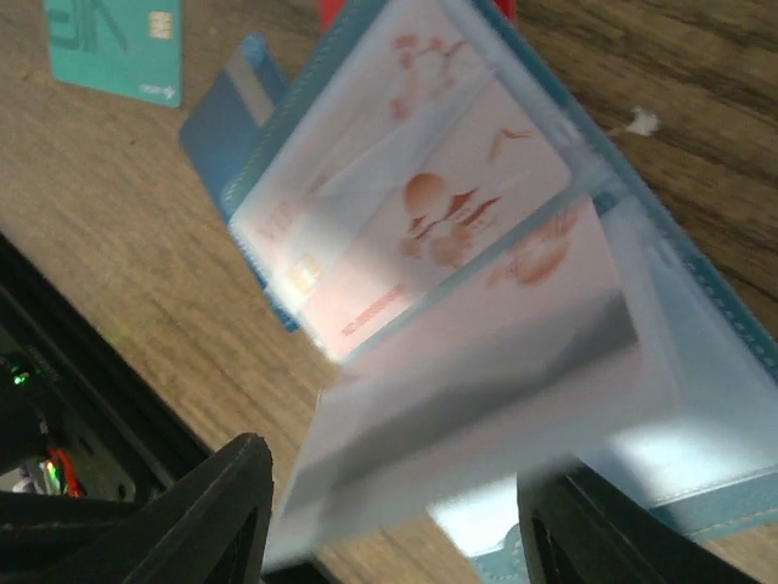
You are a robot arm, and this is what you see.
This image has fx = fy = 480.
With a dark bar growing down from the image's top, would the teal card at 114,41 stay uncovered longer than the pocket at 412,231?

No

Suppose the picture is shown in a mirror. Does the blue card at 238,114 then appear on the left?

No

After rotating the picture a whole turn, is the pocket at 412,231 on the left or right of the blue card at 238,114?

Right

With a depth crop keeping only points farther than some threshold, which of the pocket at 412,231 or the teal card at 114,41 could be kept while the other is removed?

The teal card

If the pocket at 412,231 were turned to face away from the teal card at 114,41, which way would it face in the image, right or left?

Right

